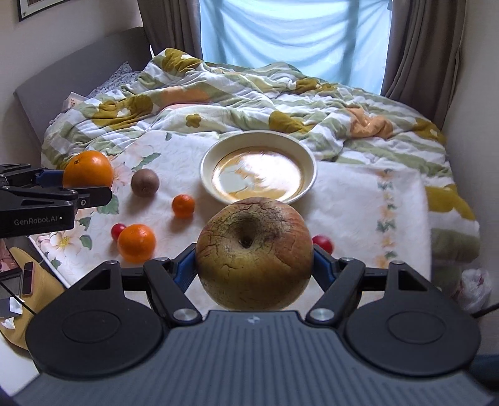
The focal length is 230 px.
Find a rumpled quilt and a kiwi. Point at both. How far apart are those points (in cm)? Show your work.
Rumpled quilt: pixel (249, 94), depth ≈ 97.9 cm
Kiwi: pixel (145, 183), depth ≈ 36.5 cm
Offset across the image ≈ 45.5 cm
Depth offset = 97.9 - 36.5 = 61.4 cm
Distance = sqrt(offset across the image^2 + depth offset^2) = sqrt(45.5^2 + 61.4^2) = 76.4 cm
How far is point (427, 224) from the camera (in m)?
0.31
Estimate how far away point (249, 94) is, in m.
0.98
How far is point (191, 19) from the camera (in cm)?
120.3
